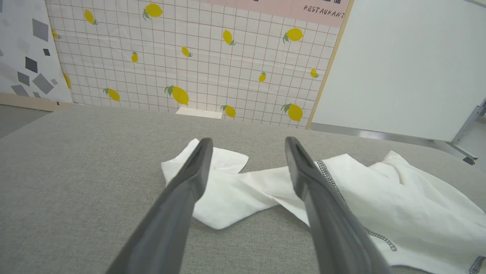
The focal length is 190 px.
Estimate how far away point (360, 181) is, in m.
0.228
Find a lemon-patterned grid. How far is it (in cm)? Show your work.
Position in the image: (205, 48)
Opposite edges: (56, 43), (324, 73)
Span in the image = √((324 - 56)² + (73 - 43)²) = 270 px
True span ≈ 125.5 cm
Depth = focal length · true span / span in the image = 190 · 125.5 / 270 = 88.3 cm
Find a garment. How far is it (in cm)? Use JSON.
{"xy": [422, 222], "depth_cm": 20.5}
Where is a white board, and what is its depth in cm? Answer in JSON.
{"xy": [405, 86], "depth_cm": 106.3}
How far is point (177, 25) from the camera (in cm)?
79.3
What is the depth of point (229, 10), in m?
0.763
